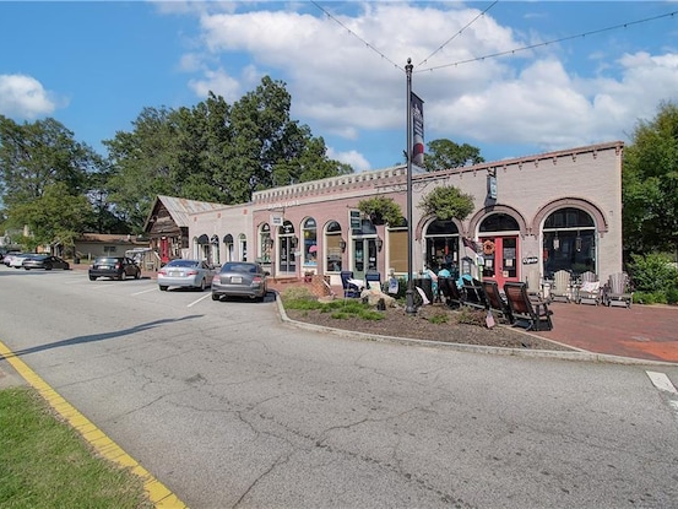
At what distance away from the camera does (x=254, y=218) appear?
2861 centimetres

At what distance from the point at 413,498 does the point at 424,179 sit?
55.5ft

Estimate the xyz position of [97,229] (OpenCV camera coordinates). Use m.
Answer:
(-40.41, -4.13, 71.17)

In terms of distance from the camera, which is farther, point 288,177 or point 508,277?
point 288,177

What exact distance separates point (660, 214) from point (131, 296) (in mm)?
20697

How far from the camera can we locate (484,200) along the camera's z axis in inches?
656

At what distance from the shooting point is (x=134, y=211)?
60.1 metres

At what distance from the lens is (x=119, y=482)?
3206 mm

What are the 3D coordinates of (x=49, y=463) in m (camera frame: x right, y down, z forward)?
(-2.35, 1.69, 3.46)

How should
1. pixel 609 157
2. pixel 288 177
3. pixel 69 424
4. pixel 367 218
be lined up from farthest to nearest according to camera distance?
pixel 288 177
pixel 367 218
pixel 609 157
pixel 69 424

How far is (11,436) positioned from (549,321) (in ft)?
30.5

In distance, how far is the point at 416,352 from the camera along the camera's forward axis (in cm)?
753

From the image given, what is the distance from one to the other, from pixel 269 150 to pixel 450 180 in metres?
35.6

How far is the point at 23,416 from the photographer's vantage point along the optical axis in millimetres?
4453

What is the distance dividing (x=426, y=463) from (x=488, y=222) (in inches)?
573

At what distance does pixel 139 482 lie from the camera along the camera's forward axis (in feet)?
10.6

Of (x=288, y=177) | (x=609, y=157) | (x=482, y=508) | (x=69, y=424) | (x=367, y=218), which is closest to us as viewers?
(x=482, y=508)

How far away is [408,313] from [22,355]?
8.10m

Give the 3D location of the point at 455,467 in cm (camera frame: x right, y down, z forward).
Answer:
(96, 176, 342)

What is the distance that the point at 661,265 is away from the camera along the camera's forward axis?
13777 millimetres

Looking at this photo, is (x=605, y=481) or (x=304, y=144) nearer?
(x=605, y=481)

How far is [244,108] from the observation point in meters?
48.2

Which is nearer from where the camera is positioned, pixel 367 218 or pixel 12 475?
pixel 12 475
